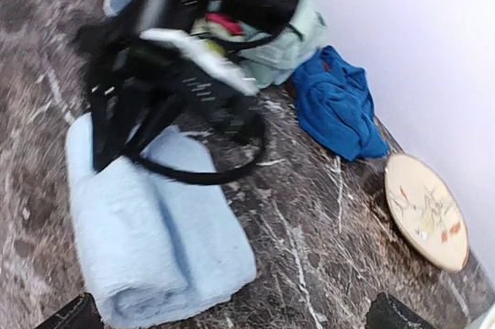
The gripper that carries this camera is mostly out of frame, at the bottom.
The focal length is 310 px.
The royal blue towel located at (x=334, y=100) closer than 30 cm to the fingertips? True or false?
false
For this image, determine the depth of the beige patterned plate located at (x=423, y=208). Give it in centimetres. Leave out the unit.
41.1
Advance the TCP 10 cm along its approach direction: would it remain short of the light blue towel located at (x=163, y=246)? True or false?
false
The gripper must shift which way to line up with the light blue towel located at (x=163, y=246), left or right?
left
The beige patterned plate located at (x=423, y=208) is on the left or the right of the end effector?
right
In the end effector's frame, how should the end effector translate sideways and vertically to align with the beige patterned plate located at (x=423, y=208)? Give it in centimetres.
28.7 to the right; 16.1 down
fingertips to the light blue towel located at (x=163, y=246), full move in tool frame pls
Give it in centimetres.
4.0 to the left; 3.3 down; 6.9 forward
